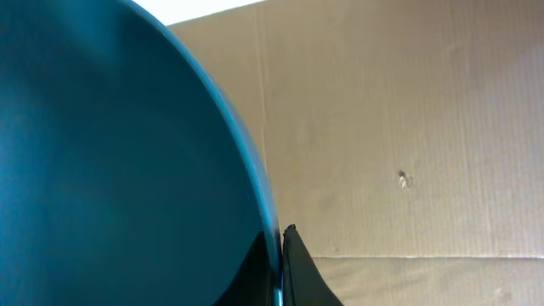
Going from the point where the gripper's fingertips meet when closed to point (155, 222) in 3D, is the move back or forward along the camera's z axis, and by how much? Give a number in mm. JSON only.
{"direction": "forward", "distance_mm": 41}

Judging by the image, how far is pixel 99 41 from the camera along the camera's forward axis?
0.404 ft

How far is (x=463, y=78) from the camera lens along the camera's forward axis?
352 mm

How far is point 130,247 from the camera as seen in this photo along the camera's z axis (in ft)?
0.467

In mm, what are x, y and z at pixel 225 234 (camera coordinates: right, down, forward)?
(-19, 36, 121)

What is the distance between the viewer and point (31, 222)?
15.7cm

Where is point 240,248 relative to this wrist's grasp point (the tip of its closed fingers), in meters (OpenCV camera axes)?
(-0.012, 0.007, 0.023)

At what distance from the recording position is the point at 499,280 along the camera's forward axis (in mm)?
350

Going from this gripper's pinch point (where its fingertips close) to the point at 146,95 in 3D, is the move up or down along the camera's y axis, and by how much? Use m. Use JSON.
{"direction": "up", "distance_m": 0.061}

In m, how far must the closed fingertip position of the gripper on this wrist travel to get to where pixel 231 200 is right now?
0.032

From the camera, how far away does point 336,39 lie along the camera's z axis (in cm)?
40.0

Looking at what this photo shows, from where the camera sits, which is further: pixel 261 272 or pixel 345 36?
pixel 345 36

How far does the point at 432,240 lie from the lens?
0.372 metres

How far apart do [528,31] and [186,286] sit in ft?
1.486

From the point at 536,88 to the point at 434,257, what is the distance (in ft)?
0.801

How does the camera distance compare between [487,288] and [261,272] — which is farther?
[487,288]

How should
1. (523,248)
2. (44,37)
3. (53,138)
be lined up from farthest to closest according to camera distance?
1. (523,248)
2. (53,138)
3. (44,37)

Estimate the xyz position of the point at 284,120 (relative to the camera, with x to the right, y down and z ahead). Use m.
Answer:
(0.023, -0.048, 0.427)

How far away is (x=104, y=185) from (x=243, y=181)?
82mm

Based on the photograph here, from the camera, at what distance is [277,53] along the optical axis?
427mm

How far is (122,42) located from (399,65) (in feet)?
1.174

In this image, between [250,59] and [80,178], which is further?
[250,59]

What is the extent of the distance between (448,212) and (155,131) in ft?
1.264

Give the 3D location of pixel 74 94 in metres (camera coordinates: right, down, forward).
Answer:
(-0.099, -0.029, 0.138)

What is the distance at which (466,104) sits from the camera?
13.86 inches

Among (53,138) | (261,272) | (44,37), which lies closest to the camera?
(261,272)

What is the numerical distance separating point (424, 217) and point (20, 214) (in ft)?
1.372
